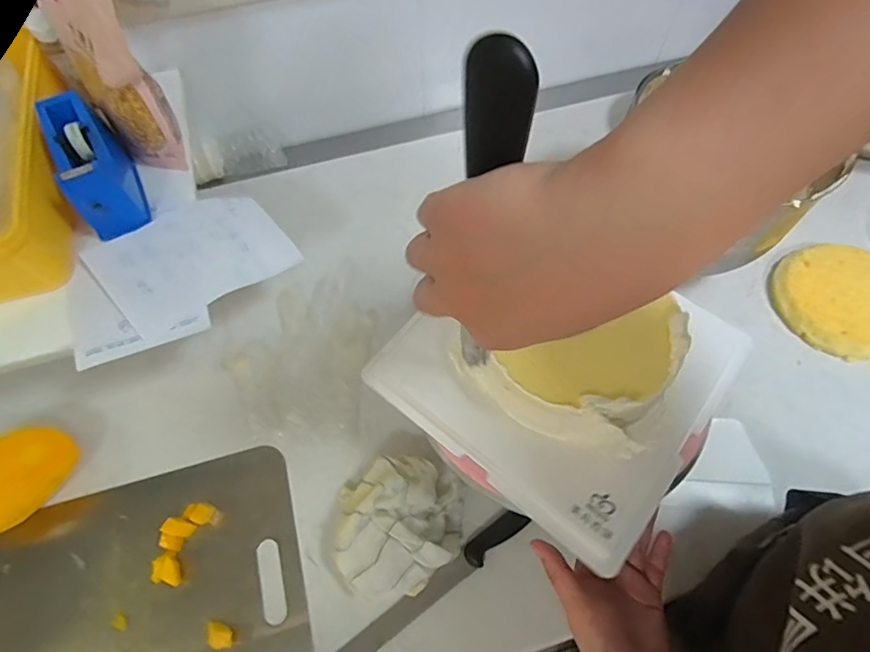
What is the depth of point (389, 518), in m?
0.502
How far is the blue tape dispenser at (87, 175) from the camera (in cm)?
54.0
